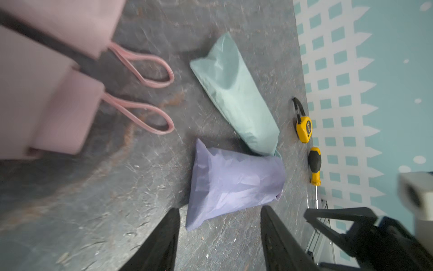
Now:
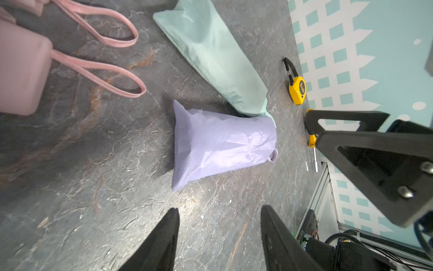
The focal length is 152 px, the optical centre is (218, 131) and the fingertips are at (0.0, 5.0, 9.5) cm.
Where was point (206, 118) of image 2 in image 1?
[225, 159]
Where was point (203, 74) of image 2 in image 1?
[225, 114]
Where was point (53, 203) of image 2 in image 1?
[75, 237]
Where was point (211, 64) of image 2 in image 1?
[234, 108]
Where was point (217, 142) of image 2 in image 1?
[233, 184]
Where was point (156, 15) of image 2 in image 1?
[193, 63]
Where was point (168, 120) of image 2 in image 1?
[188, 155]
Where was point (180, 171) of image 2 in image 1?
[196, 211]
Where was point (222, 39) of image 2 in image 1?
[246, 86]
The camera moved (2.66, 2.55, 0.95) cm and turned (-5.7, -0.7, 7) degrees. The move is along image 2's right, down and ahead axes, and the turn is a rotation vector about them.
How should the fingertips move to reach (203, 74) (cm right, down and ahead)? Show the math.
Match in image 1: (225, 114)
Lens distortion: small, but non-square pixels can throw off triangulation
Depth by eye ≈ 19.0 cm
Right of the camera ≈ -1.9 cm
Down from the camera ≈ -6.8 cm
Offset = (right, down, depth) − fingertips = (-1.9, -6.8, 19.0) − (0.0, 5.0, 9.5) = (-1.9, -11.8, 9.5) cm
Between the fingers? no
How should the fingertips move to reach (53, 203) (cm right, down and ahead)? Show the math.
Match in image 1: (75, 237)
Lens distortion: small
Without the rotation = (75, 237) rotated by (5.7, 0.7, -7) degrees = (100, 230)
Shift in x = 100 − 53 = 47 px
Pixels from centre = 100 − 218 = -118 px
Depth = (focal length × move right − pixels from centre × move ahead) ÷ shift = (152 × 2.66 − (-118) × 0.95) ÷ 47 = (404.32 − (-112.1)) ÷ 47 = 516.42 ÷ 47 = 11.0 cm
Right of the camera ≈ -12.0 cm
Down from the camera ≈ 4.9 cm
Offset = (right, down, depth) − fingertips = (-12.0, 4.9, 11.0) − (0.0, 5.0, 9.5) = (-12.0, -0.1, 1.5) cm
Between the fingers? no
